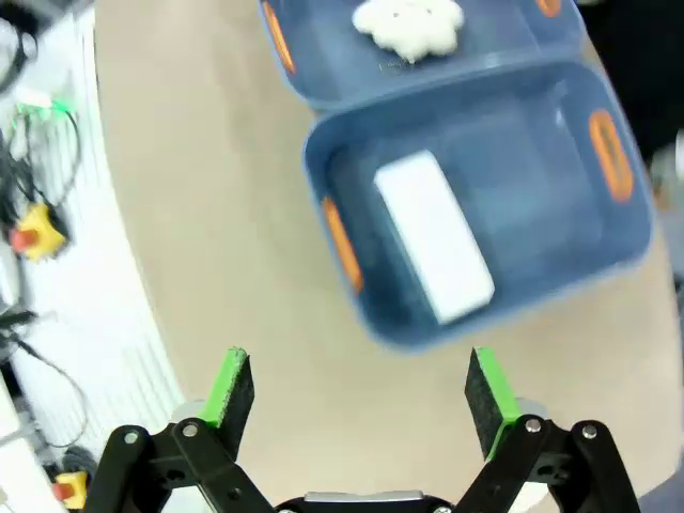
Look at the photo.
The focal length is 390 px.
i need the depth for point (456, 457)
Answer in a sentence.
Measured from the camera, point (456, 457) is 383 millimeters away.
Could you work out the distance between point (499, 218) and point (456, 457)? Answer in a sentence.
distance from point (499, 218) to point (456, 457) is roughly 263 millimeters
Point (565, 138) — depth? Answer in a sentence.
The camera is separated from point (565, 138) by 343 millimeters.
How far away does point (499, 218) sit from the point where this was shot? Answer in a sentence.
Along the camera's viewing axis, point (499, 218) is 360 millimeters out.
